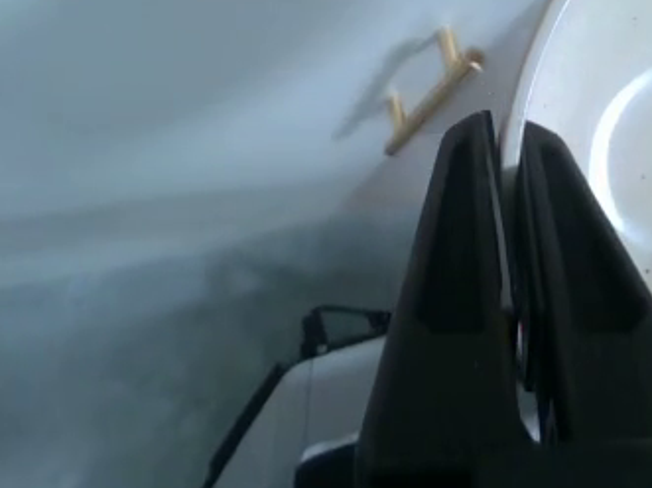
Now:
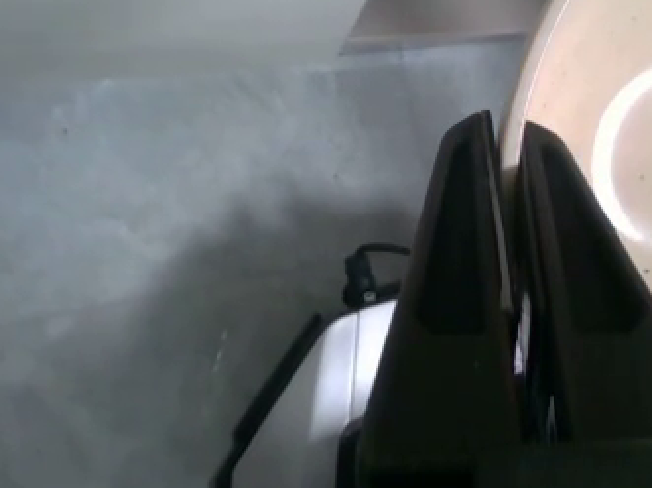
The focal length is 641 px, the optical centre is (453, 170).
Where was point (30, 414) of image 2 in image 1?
out of view
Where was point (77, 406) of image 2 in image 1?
out of view
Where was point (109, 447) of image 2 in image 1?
out of view
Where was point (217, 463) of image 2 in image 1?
out of view
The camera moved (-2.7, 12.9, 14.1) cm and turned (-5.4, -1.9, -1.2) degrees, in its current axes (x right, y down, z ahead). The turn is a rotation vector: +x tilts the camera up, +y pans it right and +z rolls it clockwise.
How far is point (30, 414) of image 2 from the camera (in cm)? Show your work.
In image 1: out of view, so can't triangulate
Depth by eye ~ 66.1 cm
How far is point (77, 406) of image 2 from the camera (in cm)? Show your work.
In image 1: out of view, so can't triangulate
Depth by eye ~ 67.8 cm
